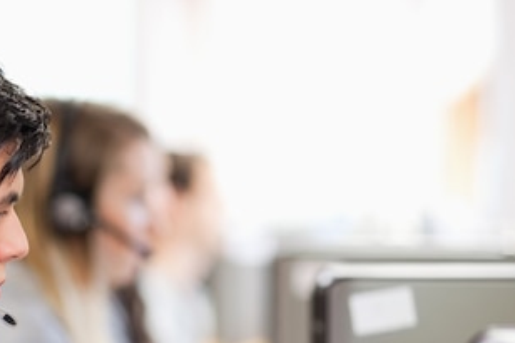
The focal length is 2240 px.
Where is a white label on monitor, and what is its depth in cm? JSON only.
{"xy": [383, 312], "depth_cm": 237.2}
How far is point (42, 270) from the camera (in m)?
2.90
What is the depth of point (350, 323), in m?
2.37
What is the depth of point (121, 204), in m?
2.99
